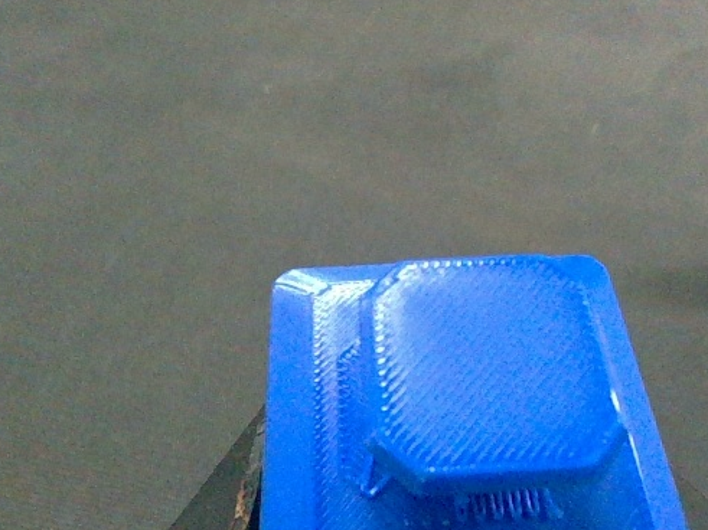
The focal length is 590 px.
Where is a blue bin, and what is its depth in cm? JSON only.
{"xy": [467, 465], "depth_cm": 5.5}
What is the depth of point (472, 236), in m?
0.400
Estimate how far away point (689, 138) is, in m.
0.501
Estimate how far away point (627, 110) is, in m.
0.531
